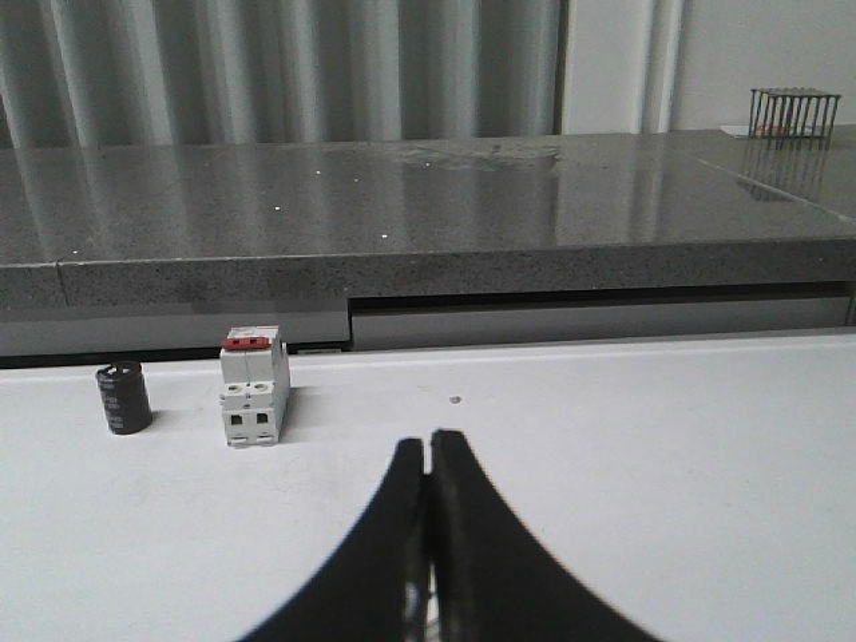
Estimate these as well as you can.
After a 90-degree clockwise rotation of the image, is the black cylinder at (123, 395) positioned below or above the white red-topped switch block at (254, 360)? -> above
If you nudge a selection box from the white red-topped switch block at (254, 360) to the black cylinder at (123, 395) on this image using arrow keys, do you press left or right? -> left
